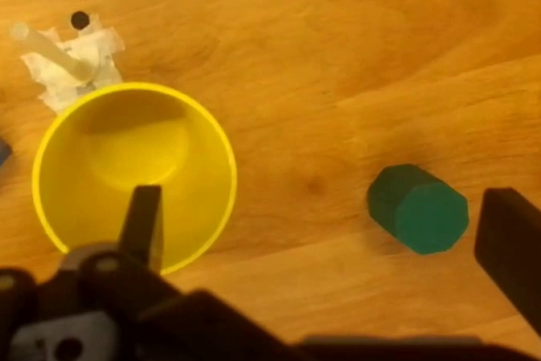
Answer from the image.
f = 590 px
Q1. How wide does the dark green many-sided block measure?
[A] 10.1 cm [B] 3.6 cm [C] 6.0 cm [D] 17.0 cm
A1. B

